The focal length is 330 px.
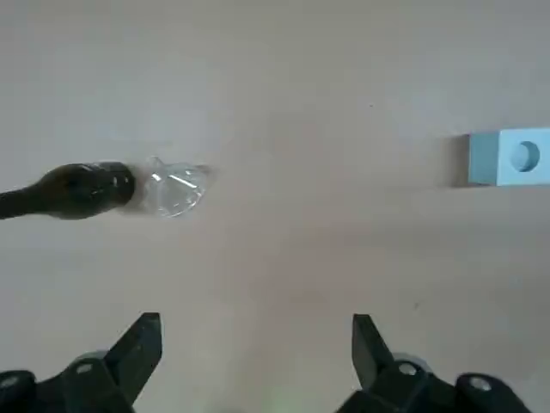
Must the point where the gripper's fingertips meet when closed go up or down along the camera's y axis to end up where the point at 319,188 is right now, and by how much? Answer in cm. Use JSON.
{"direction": "up", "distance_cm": 9.3}

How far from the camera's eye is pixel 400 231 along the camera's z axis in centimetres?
63.8

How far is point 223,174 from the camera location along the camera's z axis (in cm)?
62.0

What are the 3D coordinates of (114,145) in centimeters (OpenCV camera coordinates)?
(-29.8, -12.0, 61.1)

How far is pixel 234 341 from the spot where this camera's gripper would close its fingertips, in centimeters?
56.5

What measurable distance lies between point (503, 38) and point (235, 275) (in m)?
0.648

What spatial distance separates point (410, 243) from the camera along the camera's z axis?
0.642 m

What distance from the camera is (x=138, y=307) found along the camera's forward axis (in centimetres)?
66.2

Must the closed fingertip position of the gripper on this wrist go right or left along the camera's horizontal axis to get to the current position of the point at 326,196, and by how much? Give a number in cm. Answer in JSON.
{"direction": "right", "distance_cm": 10.3}

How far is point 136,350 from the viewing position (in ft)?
0.383

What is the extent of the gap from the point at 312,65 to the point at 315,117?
0.090 m

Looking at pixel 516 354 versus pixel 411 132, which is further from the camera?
pixel 516 354

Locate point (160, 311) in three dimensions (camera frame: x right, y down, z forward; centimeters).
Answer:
(-23.2, 20.1, 66.3)

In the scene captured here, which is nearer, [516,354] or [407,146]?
[407,146]

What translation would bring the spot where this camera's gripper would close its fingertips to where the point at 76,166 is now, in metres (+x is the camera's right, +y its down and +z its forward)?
(-0.294, -0.119, 0.346)

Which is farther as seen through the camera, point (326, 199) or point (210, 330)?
point (210, 330)

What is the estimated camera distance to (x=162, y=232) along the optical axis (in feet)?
2.091

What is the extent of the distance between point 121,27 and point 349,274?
2.004ft

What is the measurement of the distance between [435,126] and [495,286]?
34.1 centimetres

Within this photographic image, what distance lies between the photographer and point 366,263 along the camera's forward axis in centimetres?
64.8

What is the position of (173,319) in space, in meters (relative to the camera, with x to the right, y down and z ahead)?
(-0.207, 0.217, 0.666)

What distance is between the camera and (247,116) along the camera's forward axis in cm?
60.4

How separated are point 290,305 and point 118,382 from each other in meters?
0.574

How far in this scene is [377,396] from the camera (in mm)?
83

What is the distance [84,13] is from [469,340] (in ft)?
3.127
